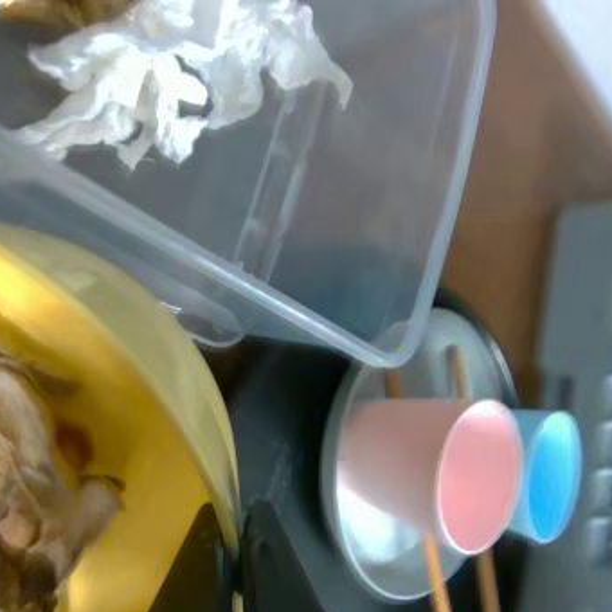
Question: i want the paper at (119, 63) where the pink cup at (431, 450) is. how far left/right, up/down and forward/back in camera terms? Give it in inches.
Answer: right 5.3 inches / down 6.2 inches / forward 2.3 inches

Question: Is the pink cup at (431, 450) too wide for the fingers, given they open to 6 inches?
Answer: no

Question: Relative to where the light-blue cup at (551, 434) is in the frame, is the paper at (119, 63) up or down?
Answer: up

